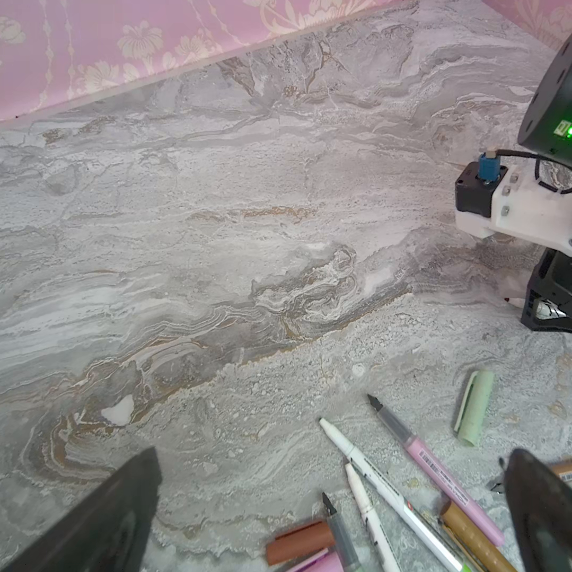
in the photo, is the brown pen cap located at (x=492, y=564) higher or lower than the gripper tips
The brown pen cap located at (x=492, y=564) is lower in the photo.
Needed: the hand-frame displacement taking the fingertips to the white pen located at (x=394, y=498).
4.4 centimeters right, 15.2 centimeters down and 8.8 centimeters forward, gripper frame.
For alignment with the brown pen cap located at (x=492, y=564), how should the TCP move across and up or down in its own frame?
Move the gripper 10.5 centimeters right and 17.6 centimeters down.
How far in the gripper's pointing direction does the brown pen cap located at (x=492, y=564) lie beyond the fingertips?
The brown pen cap located at (x=492, y=564) is 6.2 centimeters ahead.
